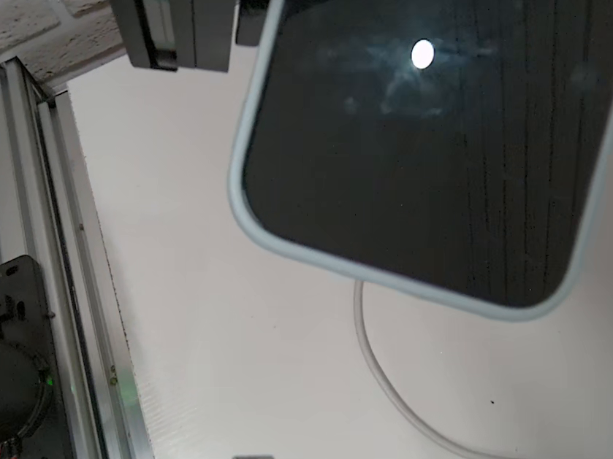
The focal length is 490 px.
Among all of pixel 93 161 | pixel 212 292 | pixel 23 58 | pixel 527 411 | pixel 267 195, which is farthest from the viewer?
pixel 23 58

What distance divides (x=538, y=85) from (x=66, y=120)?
0.440 meters

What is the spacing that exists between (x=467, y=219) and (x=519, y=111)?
0.021m

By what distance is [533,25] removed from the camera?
102 millimetres

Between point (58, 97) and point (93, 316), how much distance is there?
0.226m

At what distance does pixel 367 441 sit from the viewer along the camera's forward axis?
29.4 cm

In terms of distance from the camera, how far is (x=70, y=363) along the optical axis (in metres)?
0.327

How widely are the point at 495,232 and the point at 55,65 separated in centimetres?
51.5

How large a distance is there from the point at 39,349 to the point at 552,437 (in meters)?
0.333

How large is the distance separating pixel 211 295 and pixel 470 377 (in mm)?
179

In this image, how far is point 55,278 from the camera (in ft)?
1.184

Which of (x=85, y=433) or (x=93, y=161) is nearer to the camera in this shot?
(x=85, y=433)

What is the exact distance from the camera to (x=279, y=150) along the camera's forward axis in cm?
9.8

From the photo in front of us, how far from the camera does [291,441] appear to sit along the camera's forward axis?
0.973 feet

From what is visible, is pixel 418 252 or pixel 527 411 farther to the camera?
pixel 527 411

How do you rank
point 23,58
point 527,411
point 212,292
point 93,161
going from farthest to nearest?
point 23,58, point 93,161, point 212,292, point 527,411

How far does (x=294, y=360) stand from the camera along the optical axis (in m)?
0.321

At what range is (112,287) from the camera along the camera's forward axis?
35.9 centimetres

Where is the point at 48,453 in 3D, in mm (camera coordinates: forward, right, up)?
(294, -169, -136)

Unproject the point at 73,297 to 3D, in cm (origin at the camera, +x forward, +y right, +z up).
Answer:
(35.6, -17.9, -4.9)

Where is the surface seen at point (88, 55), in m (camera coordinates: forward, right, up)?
(0.501, -0.226, 0.164)

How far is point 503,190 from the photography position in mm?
98

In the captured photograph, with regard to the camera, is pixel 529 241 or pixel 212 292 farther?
pixel 212 292
